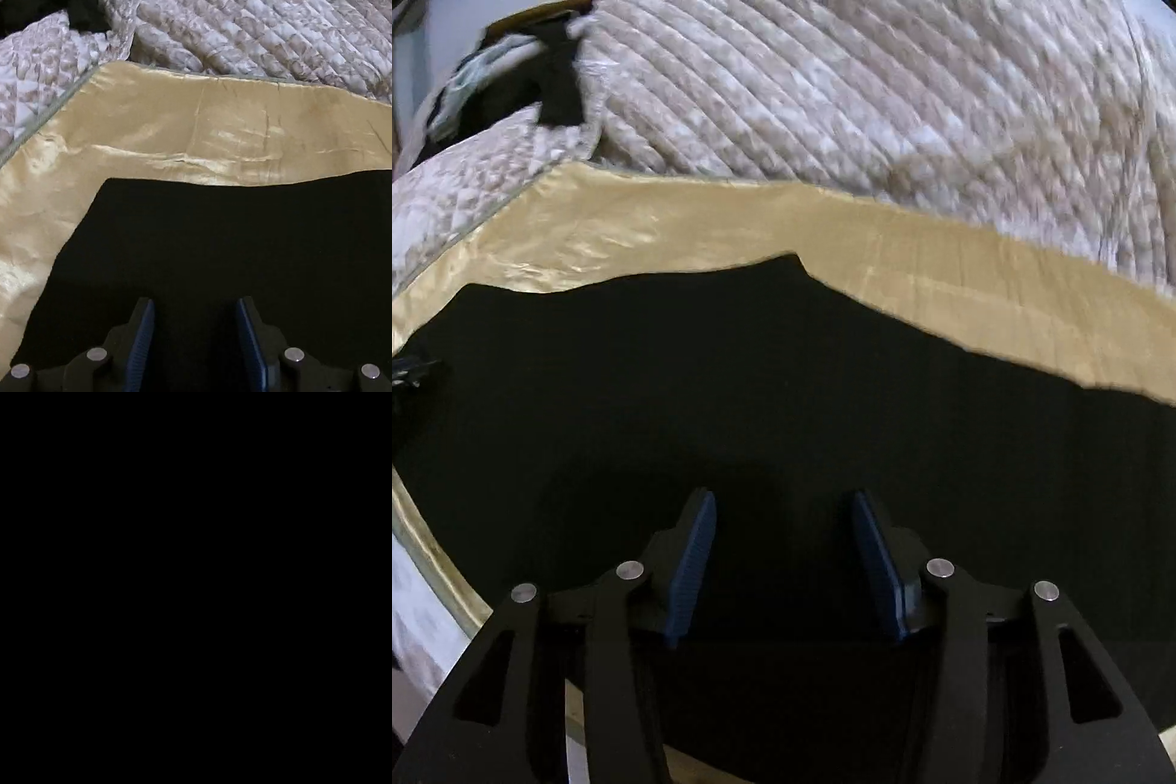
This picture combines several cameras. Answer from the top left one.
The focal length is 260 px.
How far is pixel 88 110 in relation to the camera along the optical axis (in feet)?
0.970

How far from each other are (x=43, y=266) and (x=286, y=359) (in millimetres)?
147

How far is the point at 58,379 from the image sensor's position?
5.8cm

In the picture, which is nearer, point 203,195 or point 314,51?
point 203,195

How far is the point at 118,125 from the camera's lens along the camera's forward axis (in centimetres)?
27.9

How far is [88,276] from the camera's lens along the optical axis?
0.134m

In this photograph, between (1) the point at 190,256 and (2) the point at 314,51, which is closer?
(1) the point at 190,256

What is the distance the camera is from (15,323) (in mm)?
111

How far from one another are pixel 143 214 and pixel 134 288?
5.5 cm

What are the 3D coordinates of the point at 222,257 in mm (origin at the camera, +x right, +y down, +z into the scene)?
(15, 34, 142)

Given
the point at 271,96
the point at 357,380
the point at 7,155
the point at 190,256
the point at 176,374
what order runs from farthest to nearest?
1. the point at 271,96
2. the point at 7,155
3. the point at 190,256
4. the point at 176,374
5. the point at 357,380

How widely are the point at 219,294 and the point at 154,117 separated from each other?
0.729ft

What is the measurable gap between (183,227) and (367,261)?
116mm

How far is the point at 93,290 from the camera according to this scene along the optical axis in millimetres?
127

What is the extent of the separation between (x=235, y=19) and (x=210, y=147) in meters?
0.297

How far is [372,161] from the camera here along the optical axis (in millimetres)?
213

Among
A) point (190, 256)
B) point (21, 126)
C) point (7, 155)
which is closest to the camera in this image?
point (190, 256)

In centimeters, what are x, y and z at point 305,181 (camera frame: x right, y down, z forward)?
(8.5, -1.3, 19.2)

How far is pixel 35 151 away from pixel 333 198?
271 millimetres

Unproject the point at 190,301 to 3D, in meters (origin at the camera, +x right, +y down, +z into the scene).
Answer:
(-0.002, 0.052, 0.123)

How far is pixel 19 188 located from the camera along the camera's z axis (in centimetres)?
20.3

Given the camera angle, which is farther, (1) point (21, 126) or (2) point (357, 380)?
(1) point (21, 126)

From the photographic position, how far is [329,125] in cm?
27.6
